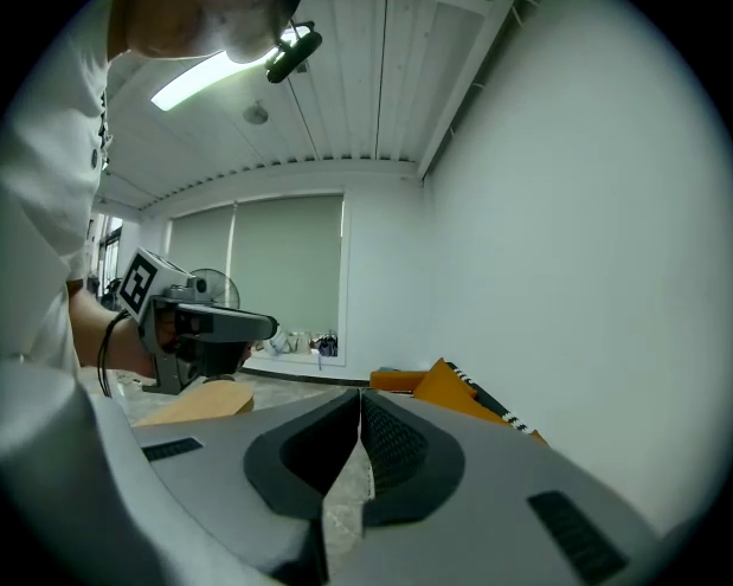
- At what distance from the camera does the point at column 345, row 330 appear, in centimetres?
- 224.6 cm.
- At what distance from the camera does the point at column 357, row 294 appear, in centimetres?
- 223.6 cm.
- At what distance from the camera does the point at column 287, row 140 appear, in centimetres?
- 159.4 cm.
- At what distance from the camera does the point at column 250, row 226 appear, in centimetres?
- 232.0 cm.
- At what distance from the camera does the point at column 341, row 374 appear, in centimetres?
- 228.1 cm.
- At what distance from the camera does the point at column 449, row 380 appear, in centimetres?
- 108.5 cm.
